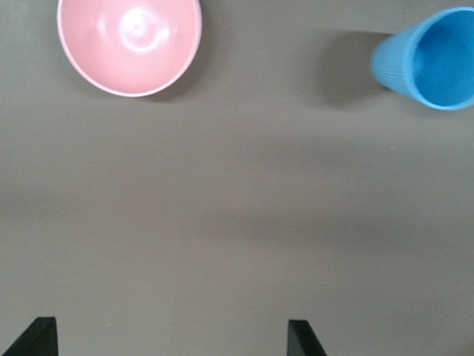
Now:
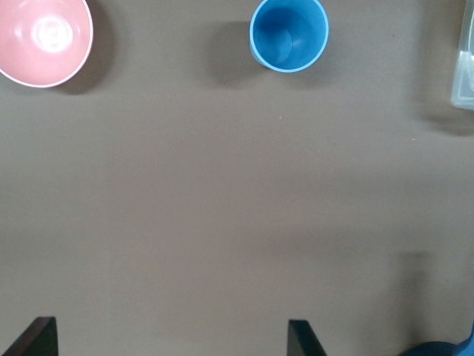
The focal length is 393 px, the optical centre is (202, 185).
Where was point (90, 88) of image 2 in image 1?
[177, 96]
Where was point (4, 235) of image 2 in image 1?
[60, 252]
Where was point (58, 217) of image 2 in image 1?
[123, 237]
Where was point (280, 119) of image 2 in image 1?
[392, 148]
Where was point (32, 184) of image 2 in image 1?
[98, 199]
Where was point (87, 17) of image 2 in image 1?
[192, 16]
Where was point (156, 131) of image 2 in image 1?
[248, 151]
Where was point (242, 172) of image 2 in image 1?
[339, 205]
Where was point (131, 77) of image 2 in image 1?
[226, 87]
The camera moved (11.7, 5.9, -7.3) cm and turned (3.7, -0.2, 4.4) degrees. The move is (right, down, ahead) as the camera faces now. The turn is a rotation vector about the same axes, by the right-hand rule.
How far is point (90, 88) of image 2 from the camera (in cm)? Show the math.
Same point in image 1: (177, 96)
Lens distortion: small
With the camera's turn undone = (177, 96) rotated by (-3.7, 0.2, -4.4) degrees = (173, 124)
Disparity in x = 173 - 90 = 83 px
Pixels from centre = 173 - 202 = -29 px
Depth = (focal length · move right - pixels from centre · move ahead) / disparity = (393 · 11.7 - (-29) · (-7.3)) / 83 = (4598.1 - 211.7) / 83 = 4386.4 / 83 = 52.8 cm
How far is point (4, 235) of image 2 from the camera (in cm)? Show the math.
Same point in image 1: (60, 252)
Lens distortion: small
With the camera's turn undone = (60, 252) rotated by (-3.7, 0.2, -4.4) degrees = (66, 289)
Disparity in x = 66 - 4 = 62 px
Pixels from centre = 66 - 202 = -136 px
Depth = (focal length · move right - pixels from centre · move ahead) / disparity = (393 · 11.7 - (-136) · (-7.3)) / 62 = (4598.1 - 992.8) / 62 = 3605.3 / 62 = 58.2 cm
